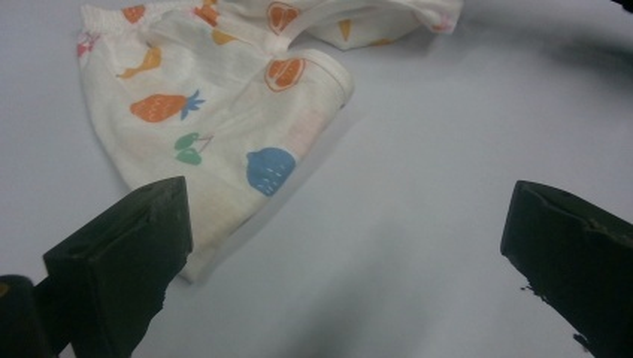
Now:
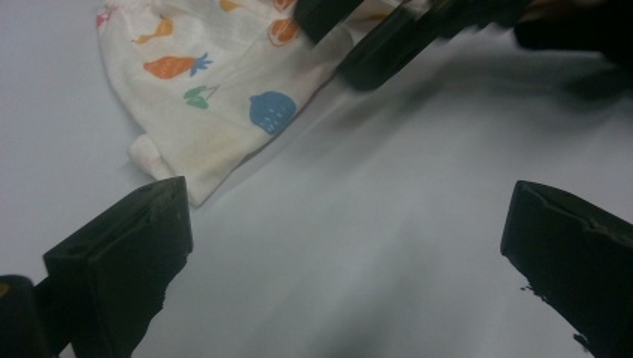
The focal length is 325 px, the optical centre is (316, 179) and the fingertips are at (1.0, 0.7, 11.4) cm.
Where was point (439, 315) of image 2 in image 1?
out of view
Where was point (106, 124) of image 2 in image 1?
[91, 182]
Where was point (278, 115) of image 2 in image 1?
[277, 175]
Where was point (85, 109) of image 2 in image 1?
[68, 163]
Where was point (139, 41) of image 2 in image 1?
[124, 75]
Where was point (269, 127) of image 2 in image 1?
[268, 189]
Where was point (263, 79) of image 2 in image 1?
[260, 130]
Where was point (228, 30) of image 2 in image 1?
[221, 65]
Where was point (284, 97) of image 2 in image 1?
[283, 154]
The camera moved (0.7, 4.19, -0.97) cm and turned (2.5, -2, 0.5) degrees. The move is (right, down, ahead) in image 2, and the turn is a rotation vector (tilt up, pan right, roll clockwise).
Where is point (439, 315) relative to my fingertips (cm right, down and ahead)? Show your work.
Same point in image 1: out of view, so can't triangulate
Depth ≈ 13.6 cm
Right of the camera = (x − centre x) × depth / focal length = (439 − 316) × 13.6 / 325 = 5.1 cm
Down from the camera = (y − centre y) × depth / focal length = (315 − 179) × 13.6 / 325 = 5.7 cm
Offset = (right, down, depth) − fingertips = (5.1, 5.7, 13.6) − (1.0, 0.7, 11.4) = (4.1, 5.0, 2.2) cm
Is that point where the fingertips would close? no
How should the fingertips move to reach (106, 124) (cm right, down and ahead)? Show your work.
Same point in image 1: (91, 182)
Lens distortion: small
Corrected for the turn = (91, 182) rotated by (-2.5, 2, -0.5) degrees = (107, 198)
Parallax in y = 198 − 124 = 74 px
Pixels from centre = 198 − 179 = 19 px
Depth = (focal length × move down − pixels from centre × move ahead) / parallax = (325 × 4.19 − 19 × (-0.97)) / 74 = (1361.75 − (-18.43)) / 74 = 1380.18 / 74 = 18.7 cm
Right of the camera = (x − centre x) × depth / focal length = (106 − 316) × 18.7 / 325 = -12.1 cm
Down from the camera = (y − centre y) × depth / focal length = (124 − 179) × 18.7 / 325 = -3.2 cm
Offset = (right, down, depth) − fingertips = (-12.1, -3.2, 18.7) − (1.0, 0.7, 11.4) = (-13.1, -3.9, 7.3) cm
Is that point where the fingertips would close? no
